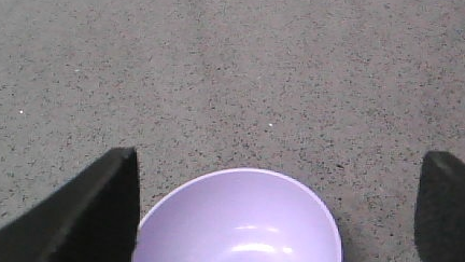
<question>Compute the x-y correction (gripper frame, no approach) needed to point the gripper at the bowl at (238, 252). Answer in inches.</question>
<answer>Move 1.1 inches left and 7.3 inches down.</answer>
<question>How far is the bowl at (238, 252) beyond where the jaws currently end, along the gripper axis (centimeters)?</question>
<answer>19.2 centimeters from the fingertips.</answer>
